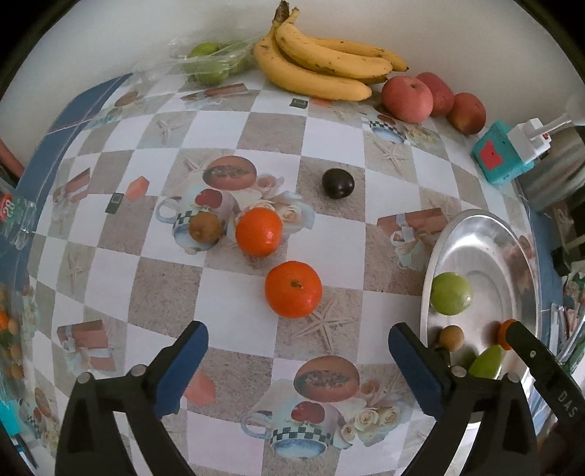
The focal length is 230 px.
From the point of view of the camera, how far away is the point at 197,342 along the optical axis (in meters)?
0.093

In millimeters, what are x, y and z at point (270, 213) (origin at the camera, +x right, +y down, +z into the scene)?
(-19, -32, 158)

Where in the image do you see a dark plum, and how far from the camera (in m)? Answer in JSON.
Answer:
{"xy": [337, 183], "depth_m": 0.182}

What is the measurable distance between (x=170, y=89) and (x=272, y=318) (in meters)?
0.360

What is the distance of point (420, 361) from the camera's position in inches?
2.89

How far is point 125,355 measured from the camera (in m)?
0.144

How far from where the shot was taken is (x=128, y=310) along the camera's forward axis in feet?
0.508

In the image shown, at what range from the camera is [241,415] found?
14.3 centimetres

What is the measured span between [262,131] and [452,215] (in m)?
0.234

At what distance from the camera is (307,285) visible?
0.478 ft

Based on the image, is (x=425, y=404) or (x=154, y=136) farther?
(x=154, y=136)

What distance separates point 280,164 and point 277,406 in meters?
0.214

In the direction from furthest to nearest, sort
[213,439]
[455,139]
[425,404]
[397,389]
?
[455,139], [397,389], [213,439], [425,404]

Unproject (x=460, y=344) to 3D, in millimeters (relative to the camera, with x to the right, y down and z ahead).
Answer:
(151, 80, 155)

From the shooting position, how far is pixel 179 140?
20.3 centimetres

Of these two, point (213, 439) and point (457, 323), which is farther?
point (457, 323)

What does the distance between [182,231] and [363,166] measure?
7.39 inches

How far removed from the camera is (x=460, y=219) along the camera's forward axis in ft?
0.568
